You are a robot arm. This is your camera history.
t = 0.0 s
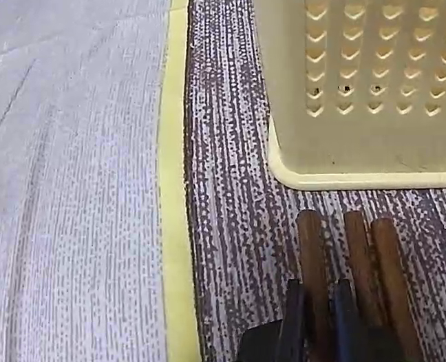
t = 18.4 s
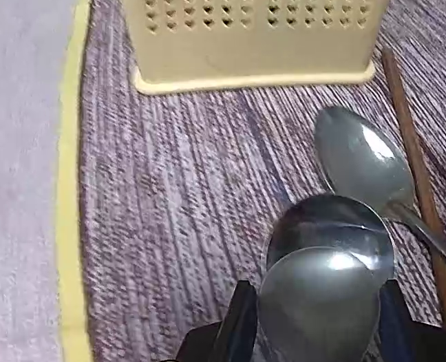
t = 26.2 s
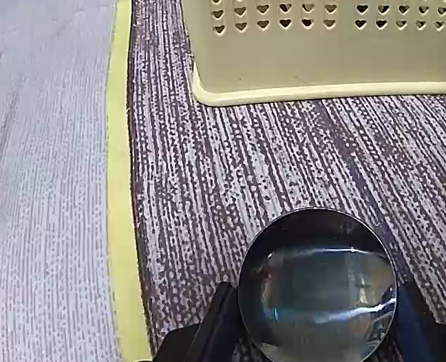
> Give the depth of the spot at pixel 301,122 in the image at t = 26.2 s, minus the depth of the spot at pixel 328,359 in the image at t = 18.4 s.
6.2 centimetres
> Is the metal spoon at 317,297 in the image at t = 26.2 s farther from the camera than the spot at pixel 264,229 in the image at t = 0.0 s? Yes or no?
no
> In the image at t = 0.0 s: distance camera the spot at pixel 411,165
roughly 13.9 centimetres
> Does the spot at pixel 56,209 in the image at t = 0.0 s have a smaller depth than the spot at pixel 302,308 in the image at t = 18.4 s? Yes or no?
no
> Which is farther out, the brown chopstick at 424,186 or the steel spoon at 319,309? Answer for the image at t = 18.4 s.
the brown chopstick
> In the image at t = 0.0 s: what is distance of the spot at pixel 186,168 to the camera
roughly 16.5 centimetres
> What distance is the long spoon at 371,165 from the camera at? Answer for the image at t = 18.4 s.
roughly 16.4 centimetres
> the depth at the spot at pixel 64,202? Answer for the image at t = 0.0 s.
roughly 16.7 centimetres
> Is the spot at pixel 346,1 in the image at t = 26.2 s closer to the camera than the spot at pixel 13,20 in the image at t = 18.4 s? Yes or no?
yes
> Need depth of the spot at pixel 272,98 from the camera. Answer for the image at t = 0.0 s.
roughly 12.6 centimetres
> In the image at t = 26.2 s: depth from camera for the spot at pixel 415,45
roughly 16.7 centimetres
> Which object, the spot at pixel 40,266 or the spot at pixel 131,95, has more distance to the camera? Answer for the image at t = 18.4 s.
the spot at pixel 131,95
